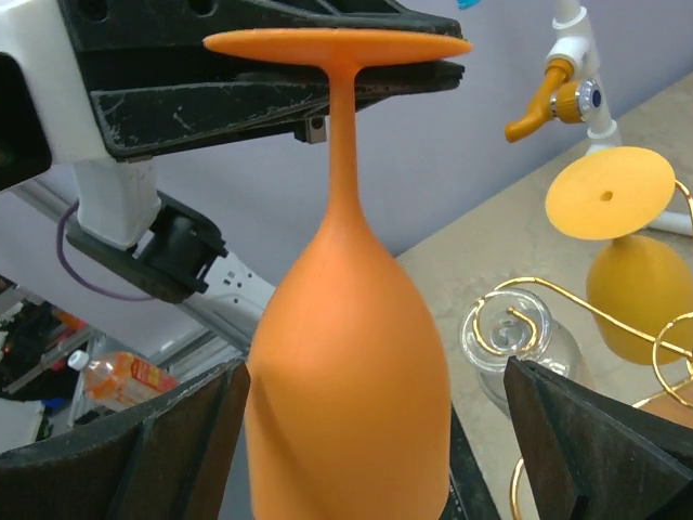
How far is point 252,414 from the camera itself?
0.155 metres

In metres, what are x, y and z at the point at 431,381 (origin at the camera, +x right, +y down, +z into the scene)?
(0.028, 0.041, 0.154)

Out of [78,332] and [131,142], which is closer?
[131,142]

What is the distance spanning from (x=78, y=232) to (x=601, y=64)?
782 mm

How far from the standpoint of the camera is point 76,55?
0.546ft

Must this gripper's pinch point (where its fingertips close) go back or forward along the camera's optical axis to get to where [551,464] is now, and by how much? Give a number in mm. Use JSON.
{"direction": "back", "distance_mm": 48}

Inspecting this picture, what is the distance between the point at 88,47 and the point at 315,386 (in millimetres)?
132

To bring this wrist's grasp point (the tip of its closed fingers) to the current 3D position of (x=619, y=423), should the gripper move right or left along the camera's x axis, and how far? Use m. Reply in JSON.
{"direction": "right", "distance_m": 0.038}

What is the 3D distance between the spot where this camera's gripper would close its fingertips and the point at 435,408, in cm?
3.2

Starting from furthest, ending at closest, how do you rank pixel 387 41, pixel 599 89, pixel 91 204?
pixel 91 204 → pixel 599 89 → pixel 387 41

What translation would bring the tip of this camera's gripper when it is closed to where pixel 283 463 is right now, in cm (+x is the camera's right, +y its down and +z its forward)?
(-3.0, 3.6, 0.2)

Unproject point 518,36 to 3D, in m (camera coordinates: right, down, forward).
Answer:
(0.259, -0.337, 0.689)

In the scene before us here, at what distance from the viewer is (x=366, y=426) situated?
0.471 ft

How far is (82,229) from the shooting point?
479mm

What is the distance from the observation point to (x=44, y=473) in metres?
0.058

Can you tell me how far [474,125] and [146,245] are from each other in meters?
0.535

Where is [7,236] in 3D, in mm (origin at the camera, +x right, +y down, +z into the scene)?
(-600, -41, 876)

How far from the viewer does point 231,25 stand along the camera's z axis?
0.160m

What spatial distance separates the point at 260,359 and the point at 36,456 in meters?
0.088

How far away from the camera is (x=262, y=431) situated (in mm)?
152

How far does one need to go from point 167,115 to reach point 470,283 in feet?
2.086

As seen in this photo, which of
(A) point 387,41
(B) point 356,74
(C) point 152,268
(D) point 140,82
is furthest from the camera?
(C) point 152,268

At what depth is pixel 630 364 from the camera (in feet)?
1.746

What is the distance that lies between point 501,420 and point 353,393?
1.676ft

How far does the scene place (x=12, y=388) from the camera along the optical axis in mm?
1575

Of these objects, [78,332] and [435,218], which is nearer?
[435,218]

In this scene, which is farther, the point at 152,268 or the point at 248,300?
the point at 248,300
